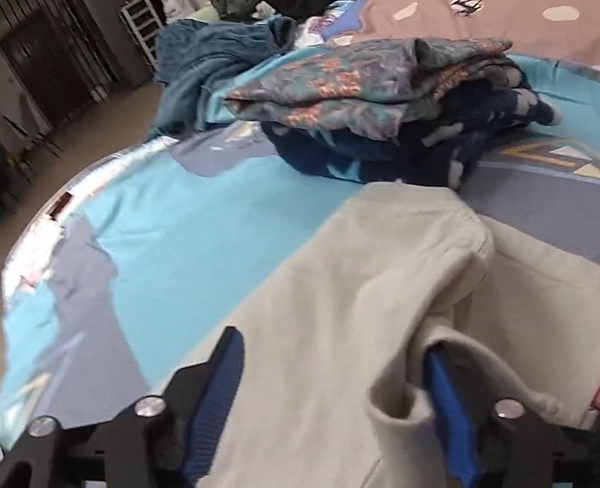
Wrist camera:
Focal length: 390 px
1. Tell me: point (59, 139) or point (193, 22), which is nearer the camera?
point (193, 22)
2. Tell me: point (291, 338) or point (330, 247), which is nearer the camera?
point (291, 338)
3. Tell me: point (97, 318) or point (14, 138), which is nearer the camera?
point (97, 318)
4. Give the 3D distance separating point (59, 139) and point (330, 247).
204.1 in
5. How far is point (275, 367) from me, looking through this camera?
9.6 in
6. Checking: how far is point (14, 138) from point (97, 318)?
200.3 in
